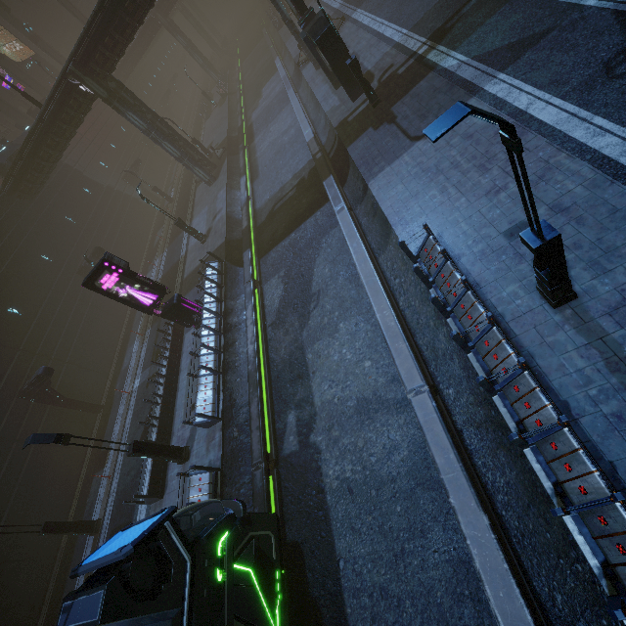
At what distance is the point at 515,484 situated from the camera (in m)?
7.01

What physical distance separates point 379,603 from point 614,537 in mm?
5792

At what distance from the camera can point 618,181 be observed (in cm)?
761

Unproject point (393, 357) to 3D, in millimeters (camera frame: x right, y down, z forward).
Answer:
(2554, 1409, 9906)

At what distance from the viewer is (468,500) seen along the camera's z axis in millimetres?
7125

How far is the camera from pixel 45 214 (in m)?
28.7

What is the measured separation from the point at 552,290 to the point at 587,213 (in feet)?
8.93

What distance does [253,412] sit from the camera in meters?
13.0

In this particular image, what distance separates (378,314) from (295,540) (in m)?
7.92

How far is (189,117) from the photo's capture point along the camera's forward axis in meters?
59.0

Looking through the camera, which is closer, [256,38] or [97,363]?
[97,363]

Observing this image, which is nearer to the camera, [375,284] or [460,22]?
[375,284]

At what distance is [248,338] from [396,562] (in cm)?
1052

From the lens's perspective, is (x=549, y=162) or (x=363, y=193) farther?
(x=363, y=193)

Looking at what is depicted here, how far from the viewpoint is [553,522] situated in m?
6.17

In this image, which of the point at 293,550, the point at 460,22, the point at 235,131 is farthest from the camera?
the point at 235,131

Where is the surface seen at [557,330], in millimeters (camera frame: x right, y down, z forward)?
(5546, 389, 7113)

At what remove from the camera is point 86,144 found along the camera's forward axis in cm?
3800

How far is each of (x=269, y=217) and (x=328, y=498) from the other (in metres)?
17.3

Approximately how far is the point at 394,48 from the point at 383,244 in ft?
44.0

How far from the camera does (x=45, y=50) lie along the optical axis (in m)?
49.1

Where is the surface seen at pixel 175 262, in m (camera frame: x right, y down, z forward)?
(-11.86, -4.35, 27.02)

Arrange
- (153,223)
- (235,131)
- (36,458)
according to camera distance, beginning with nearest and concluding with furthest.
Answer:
(36,458) < (235,131) < (153,223)
